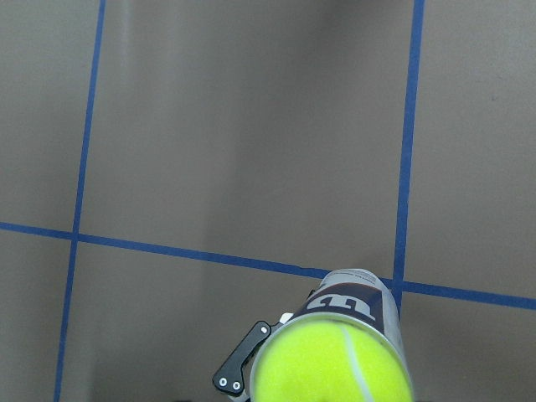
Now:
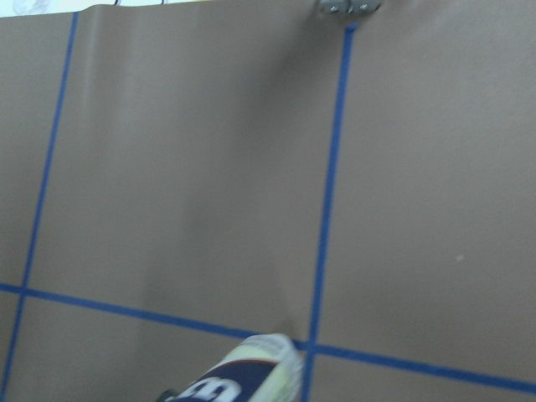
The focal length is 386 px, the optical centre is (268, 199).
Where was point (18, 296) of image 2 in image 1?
[69, 241]
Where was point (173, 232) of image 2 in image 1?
[237, 168]
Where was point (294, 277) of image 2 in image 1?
[376, 211]
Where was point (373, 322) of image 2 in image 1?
[469, 257]
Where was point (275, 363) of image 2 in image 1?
[379, 290]
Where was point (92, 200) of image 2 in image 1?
[145, 138]
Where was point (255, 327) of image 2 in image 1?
[333, 266]
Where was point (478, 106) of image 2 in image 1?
out of view
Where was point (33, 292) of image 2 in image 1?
[85, 238]
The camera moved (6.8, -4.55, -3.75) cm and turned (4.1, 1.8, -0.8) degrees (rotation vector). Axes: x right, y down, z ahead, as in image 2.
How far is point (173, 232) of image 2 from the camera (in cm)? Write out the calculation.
Match in image 1: (237, 168)
Lens distortion: small
Without the rotation = (237, 168) rotated by (-4.1, -1.8, 0.8) degrees = (225, 195)
Shift in x = 225 - 173 = 52 px
Pixels from centre = 225 - 268 = -43 px
Depth = (focal length · move right - pixels from centre · move ahead) / shift = (386 · 6.8 - (-43) · (-3.75)) / 52 = (2624.8 - 161.25) / 52 = 2463.55 / 52 = 47.4 cm
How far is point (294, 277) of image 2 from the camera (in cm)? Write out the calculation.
Match in image 1: (376, 211)
Lens distortion: small
Without the rotation = (376, 211) rotated by (-4.1, -1.8, 0.8) degrees = (363, 240)
Shift in x = 363 - 294 = 69 px
Pixels from centre = 363 - 268 = 95 px
Depth = (focal length · move right - pixels from centre · move ahead) / shift = (386 · 6.8 - 95 · (-3.75)) / 69 = (2624.8 - (-356.25)) / 69 = 2981.05 / 69 = 43.2 cm
